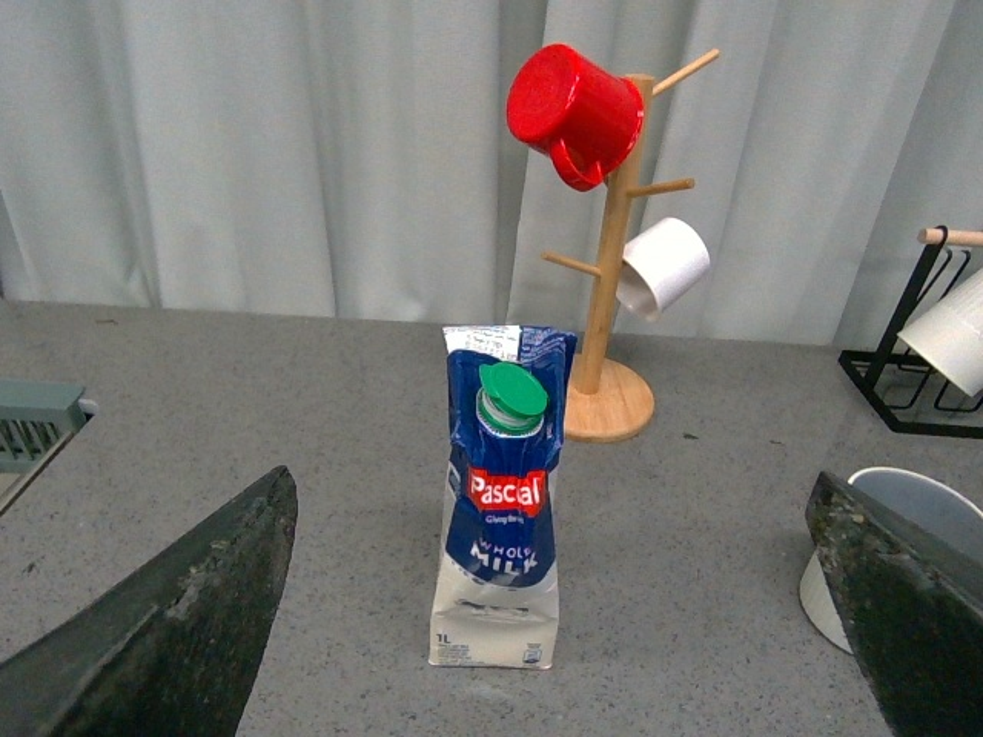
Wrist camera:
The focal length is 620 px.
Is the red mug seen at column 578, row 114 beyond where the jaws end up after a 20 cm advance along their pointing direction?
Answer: yes
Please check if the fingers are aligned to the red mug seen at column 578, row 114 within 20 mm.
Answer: no
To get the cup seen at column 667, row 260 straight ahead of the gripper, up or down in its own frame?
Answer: down
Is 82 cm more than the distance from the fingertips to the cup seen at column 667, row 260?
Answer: yes
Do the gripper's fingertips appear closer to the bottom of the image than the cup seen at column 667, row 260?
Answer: yes
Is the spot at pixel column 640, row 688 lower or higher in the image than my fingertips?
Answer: lower
